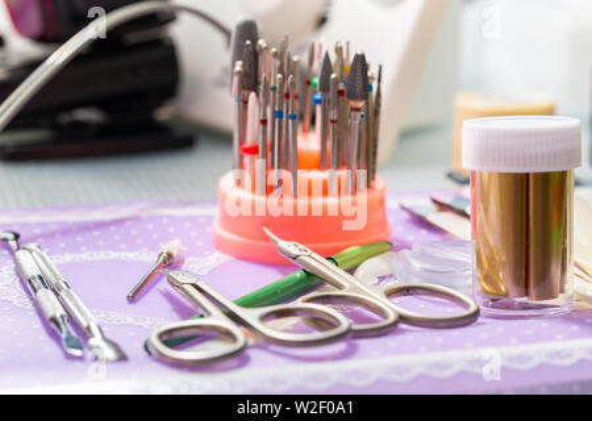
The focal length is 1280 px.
Along whichever side is longest, how long is the manicure drill bit @ x=355, y=111 in inches? No need to be exact. Don't use digits.
=> Two inches
The manicure drill bit @ x=355, y=111 and the pink plastic stand @ x=299, y=213: distance in inches? No need to be exact. Don't use digits.
=> Two inches
